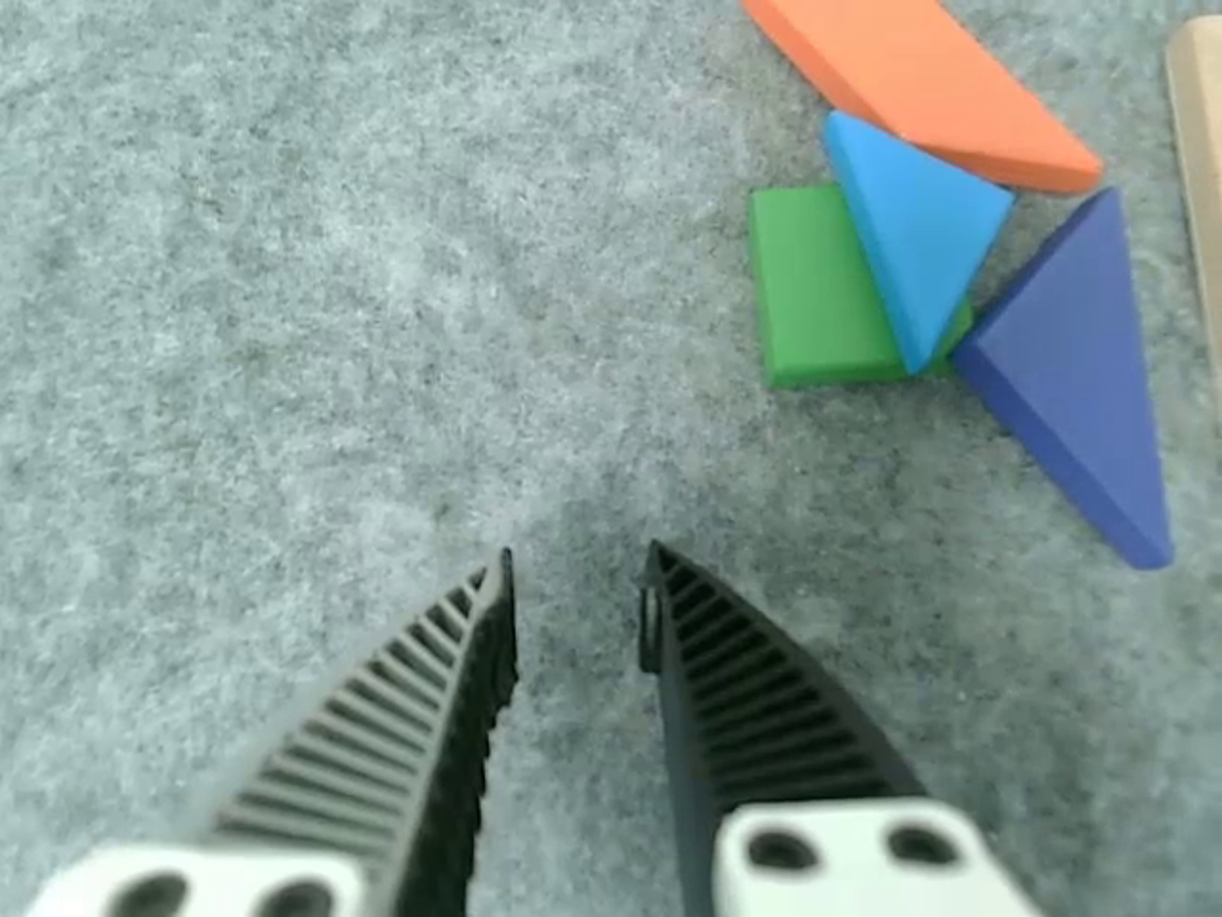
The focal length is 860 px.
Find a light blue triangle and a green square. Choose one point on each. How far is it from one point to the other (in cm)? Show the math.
Light blue triangle: pixel (913, 213), depth ≈ 13.7 cm
Green square: pixel (802, 297), depth ≈ 14.3 cm
Offset in the image plane ≈ 2.0 cm
Depth offset = 14.3 - 13.7 = 0.6 cm
Distance = √(offset in the image plane² + depth offset²) = √(2.0² + 0.6²) = 2.1 cm
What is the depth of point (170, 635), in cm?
14.7
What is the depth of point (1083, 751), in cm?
13.6
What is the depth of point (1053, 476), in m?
0.144
